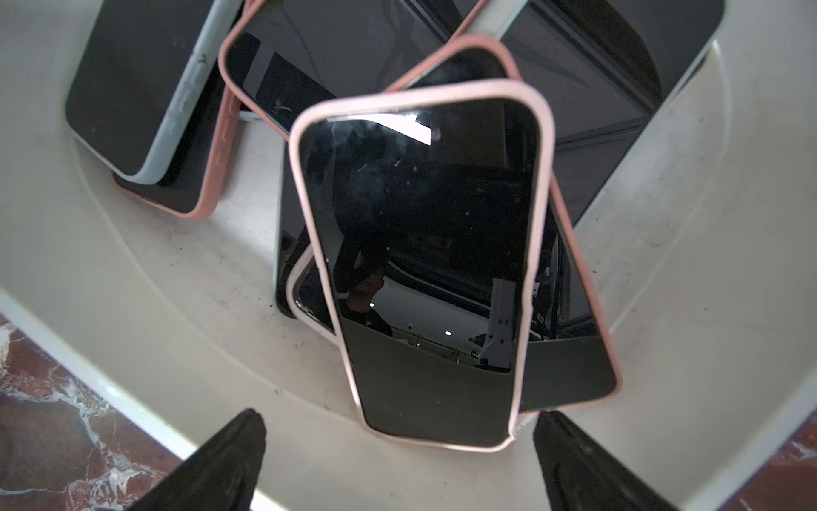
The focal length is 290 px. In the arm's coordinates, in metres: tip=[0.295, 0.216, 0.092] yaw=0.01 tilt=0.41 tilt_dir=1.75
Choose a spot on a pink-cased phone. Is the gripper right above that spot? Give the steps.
Pink-cased phone: at (500, 87)
Where the gripper would land: (406, 375)
Offset right in the picture ≈ 0.025 m
Offset up in the picture ≈ 0.092 m
Picture right, in the arm's axes = (cos(yaw), sin(yaw)) = (cos(0.01), sin(0.01)) = (1.000, 0.010)
Picture up, in the arm's axes = (-sin(yaw), cos(yaw)) = (-0.010, 1.000)
Move = offset right * picture right + offset up * picture up = 0.025 * (1.000, 0.010) + 0.092 * (-0.010, 1.000) = (0.024, 0.092) m
Goal = tip + move = (0.295, 0.216) + (0.024, 0.092) = (0.319, 0.308) m
Distance to move = sqrt(0.024^2 + 0.092^2) = 0.095 m
Lined up (within 0.02 m)? 0.095 >= 0.02, so no
